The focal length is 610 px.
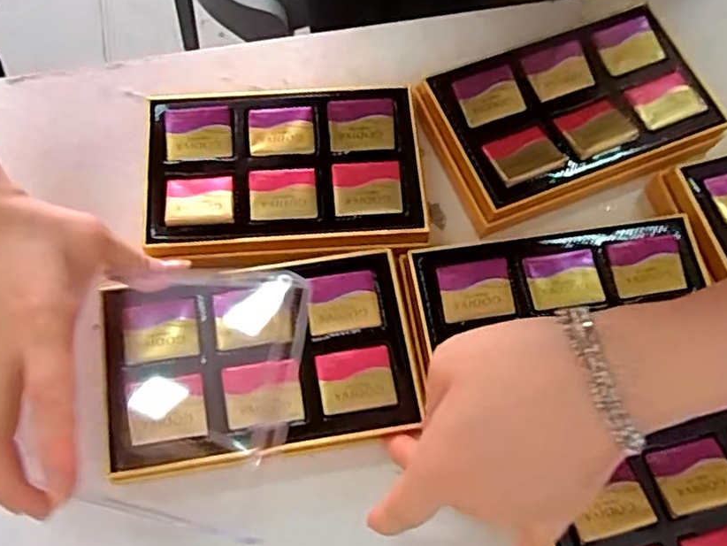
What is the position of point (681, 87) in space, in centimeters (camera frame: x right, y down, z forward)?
(19.7, -11.5, 39.8)

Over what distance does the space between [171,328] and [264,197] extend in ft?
0.301

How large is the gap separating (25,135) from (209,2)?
527 millimetres

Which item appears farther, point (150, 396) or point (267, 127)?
point (267, 127)

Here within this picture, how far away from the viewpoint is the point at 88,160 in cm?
39.5

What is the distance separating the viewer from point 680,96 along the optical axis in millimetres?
399

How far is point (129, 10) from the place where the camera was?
143.3cm

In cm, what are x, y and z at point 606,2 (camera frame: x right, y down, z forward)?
(17.5, -19.6, 46.4)

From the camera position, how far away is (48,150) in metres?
0.397

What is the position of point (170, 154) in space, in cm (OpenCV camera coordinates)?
(-11.5, -7.0, 35.9)

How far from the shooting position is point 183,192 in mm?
351

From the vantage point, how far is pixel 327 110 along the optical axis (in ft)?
1.222

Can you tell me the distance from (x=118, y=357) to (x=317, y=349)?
105 millimetres

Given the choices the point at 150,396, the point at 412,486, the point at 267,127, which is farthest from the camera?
the point at 267,127

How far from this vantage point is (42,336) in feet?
0.851

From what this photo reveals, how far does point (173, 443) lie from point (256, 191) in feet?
0.481

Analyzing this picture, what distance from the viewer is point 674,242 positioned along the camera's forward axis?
0.356 metres

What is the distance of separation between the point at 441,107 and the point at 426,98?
0.061ft

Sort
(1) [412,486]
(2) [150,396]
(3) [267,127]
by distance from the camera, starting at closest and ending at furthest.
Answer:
(1) [412,486], (2) [150,396], (3) [267,127]

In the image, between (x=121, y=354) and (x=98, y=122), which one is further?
(x=98, y=122)

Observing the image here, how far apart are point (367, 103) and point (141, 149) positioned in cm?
15.0

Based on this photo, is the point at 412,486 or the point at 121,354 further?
the point at 121,354

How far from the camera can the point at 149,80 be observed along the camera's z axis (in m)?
0.408
